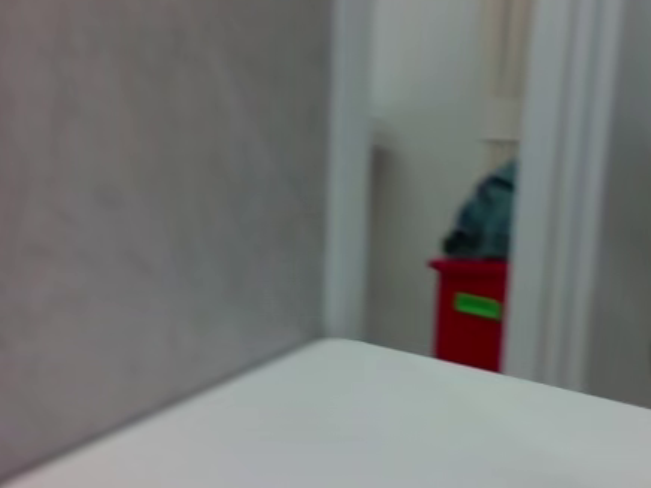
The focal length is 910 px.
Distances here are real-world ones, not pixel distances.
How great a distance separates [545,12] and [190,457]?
565 millimetres

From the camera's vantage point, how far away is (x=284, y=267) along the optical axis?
0.625 meters

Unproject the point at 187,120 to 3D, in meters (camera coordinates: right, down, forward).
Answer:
(-0.079, -0.071, 0.525)

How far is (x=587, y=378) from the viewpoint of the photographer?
2.830ft

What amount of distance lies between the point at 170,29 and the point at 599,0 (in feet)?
1.543

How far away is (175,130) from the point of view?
517mm

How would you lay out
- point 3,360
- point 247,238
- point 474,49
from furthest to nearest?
point 474,49 > point 247,238 > point 3,360

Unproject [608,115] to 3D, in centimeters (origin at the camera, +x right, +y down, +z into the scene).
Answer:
(26.0, -11.8, 83.8)

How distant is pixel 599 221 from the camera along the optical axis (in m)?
0.853

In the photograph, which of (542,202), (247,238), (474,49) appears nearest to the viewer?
(247,238)

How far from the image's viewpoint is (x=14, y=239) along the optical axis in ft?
1.404

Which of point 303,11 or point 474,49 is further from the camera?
point 474,49

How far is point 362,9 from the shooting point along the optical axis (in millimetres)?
665

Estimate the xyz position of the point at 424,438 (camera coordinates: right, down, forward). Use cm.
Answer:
(5.3, 10.5, 48.7)

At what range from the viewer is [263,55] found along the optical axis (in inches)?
22.97

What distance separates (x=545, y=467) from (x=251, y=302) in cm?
22.4

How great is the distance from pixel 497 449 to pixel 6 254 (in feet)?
0.866

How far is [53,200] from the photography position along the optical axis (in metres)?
0.445

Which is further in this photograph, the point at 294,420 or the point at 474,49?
the point at 474,49

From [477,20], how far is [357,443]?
1011mm

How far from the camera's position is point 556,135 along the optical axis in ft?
2.747

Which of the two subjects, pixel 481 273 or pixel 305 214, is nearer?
pixel 305 214

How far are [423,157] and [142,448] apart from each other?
3.425 ft
